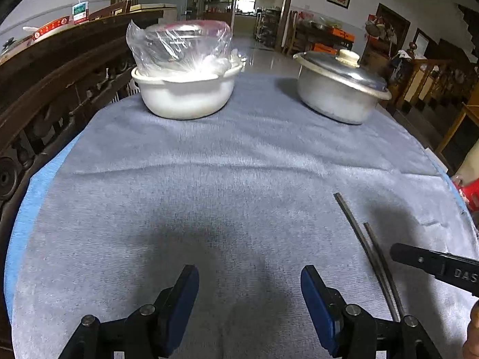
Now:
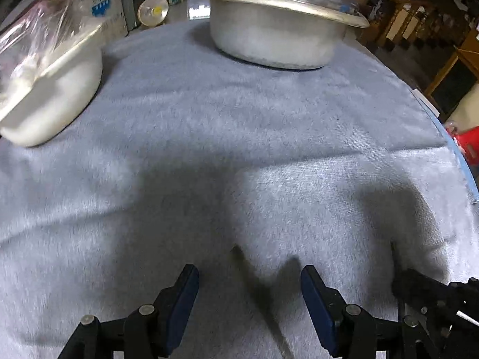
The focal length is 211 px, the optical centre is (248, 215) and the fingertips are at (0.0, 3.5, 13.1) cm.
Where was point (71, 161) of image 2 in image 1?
[220, 136]
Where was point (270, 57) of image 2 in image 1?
[336, 113]
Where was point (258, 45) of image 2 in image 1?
[331, 105]
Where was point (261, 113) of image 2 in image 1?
[335, 143]
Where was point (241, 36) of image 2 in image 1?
[321, 97]
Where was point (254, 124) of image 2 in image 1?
[333, 147]
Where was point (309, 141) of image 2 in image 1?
[360, 160]
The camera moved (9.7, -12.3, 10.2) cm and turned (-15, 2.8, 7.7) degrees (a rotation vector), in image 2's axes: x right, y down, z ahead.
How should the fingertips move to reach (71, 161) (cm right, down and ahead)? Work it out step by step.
Match in image 1: (220, 136)
Lens distortion: too large to triangulate
Depth ≈ 14.2 cm
Right of the camera ≈ -16.8 cm
Down from the camera ≈ -5.2 cm
Offset = (right, down, depth) − fingertips = (-16.8, -5.2, 14.2) − (0.0, 3.5, 13.1) = (-16.8, -8.7, 1.1) cm
Between the fingers? no
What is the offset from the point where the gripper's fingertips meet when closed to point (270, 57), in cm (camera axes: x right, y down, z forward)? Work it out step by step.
Match in image 1: (336, 113)
Lens distortion: too large to triangulate
Depth ≈ 19.1 cm
Right of the camera ≈ 2.6 cm
Down from the camera ≈ -18.3 cm
Offset = (right, down, depth) − fingertips = (2.6, -18.3, 19.1) − (0.0, 3.5, 13.1) = (2.6, -21.8, 6.0) cm
Between the fingers? no
